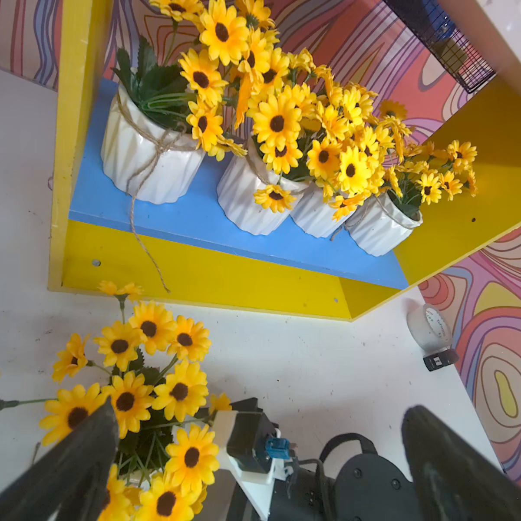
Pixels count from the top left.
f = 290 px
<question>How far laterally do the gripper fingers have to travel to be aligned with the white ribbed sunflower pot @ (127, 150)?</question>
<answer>left by 11.1 cm</answer>
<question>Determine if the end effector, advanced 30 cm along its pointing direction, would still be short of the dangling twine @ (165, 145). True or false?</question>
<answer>false</answer>
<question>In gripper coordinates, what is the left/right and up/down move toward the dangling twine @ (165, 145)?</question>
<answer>left by 7.8 cm, then up by 5.6 cm</answer>
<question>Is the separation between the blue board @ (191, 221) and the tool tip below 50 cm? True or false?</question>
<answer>true</answer>
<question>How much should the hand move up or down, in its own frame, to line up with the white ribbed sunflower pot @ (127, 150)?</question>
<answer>up by 5.1 cm</answer>
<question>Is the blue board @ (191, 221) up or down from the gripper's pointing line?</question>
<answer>down</answer>
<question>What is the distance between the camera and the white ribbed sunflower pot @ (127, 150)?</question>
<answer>24.7 cm</answer>
